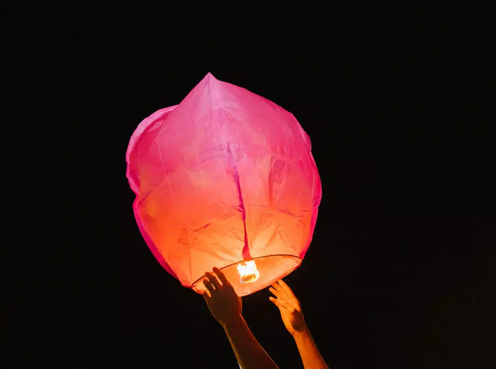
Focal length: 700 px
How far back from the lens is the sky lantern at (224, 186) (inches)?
80.9 in
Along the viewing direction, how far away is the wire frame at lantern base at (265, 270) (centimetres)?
236.4 cm
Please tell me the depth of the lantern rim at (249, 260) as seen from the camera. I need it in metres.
2.085 m
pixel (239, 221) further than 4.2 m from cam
no
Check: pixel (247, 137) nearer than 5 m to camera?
yes
